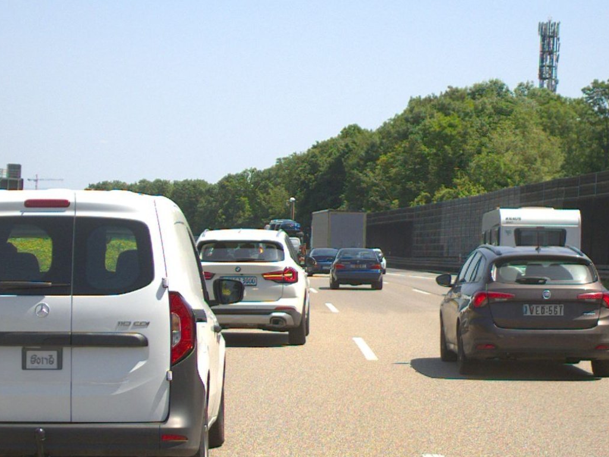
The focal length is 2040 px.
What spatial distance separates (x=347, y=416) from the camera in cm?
1804

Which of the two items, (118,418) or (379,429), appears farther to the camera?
(379,429)

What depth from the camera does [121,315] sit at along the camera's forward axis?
10717 mm

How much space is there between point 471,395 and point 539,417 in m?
2.50

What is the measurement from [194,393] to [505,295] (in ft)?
37.9

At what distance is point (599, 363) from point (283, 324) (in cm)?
693

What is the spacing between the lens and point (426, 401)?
64.9 ft

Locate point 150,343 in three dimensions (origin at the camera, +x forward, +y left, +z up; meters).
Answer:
(10.75, 0.81, -0.60)

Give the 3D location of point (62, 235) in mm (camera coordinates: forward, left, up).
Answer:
(10803, 1285, -35)

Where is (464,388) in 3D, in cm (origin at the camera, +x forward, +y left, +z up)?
(2138, -168, -167)

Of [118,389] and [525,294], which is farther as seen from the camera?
[525,294]

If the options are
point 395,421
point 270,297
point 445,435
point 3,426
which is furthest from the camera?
point 270,297

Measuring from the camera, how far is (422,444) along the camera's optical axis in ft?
51.2

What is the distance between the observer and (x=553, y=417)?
715 inches

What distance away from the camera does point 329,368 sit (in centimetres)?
2495

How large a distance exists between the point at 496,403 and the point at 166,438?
9.28 metres

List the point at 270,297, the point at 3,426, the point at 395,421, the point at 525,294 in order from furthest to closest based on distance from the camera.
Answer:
the point at 270,297
the point at 525,294
the point at 395,421
the point at 3,426

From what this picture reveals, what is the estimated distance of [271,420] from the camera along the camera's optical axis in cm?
1758

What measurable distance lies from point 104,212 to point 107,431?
1165mm

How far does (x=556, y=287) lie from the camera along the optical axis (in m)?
21.8

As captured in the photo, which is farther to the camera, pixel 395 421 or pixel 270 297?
pixel 270 297

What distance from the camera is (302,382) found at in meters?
22.1

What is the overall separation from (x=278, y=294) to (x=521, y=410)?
9.41 meters
